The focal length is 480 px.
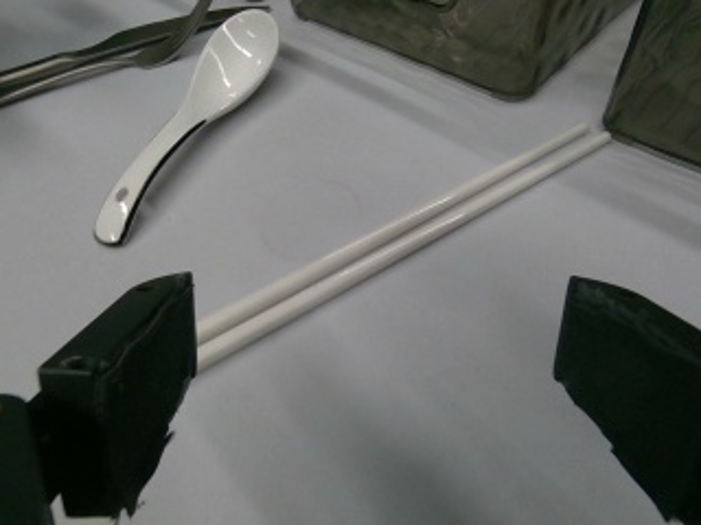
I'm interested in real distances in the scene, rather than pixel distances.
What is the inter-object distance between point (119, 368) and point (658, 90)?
17.8cm

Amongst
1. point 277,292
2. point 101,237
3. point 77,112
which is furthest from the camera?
point 77,112

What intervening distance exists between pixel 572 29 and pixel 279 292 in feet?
0.515

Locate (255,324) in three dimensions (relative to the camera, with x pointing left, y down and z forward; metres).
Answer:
(0.032, 0.021, 0.157)

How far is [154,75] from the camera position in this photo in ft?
0.843

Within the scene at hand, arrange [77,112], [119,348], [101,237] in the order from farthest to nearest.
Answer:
[77,112]
[101,237]
[119,348]

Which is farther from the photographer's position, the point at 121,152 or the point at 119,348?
the point at 121,152

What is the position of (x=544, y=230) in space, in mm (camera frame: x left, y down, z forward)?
(-65, -11, 163)

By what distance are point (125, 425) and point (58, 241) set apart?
0.163 m

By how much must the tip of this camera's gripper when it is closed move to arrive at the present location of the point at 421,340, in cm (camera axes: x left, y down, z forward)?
(-1.8, 1.7, 3.4)

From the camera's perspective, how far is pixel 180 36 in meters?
0.264

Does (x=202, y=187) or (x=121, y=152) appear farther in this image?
(x=121, y=152)

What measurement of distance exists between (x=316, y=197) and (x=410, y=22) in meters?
0.092

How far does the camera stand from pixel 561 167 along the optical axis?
0.176m

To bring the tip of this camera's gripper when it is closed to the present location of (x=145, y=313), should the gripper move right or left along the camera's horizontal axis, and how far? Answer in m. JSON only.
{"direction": "left", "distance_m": 0.036}

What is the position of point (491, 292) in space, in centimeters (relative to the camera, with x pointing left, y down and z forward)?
(-4.4, 0.9, 15.2)

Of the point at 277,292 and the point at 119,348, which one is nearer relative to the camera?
the point at 119,348

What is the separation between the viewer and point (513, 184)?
0.173 m

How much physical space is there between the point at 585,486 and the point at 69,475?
0.114m

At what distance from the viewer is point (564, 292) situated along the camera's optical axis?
0.149 meters

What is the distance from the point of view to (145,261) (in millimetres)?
181

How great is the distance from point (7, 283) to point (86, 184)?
55mm

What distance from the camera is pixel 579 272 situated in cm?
15.2

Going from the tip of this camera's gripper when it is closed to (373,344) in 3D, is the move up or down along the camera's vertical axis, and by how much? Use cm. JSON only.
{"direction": "down", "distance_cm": 1.9}

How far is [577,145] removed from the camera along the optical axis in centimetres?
18.0

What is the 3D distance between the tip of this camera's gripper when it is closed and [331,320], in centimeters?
4.5

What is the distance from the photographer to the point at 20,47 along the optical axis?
0.303 metres
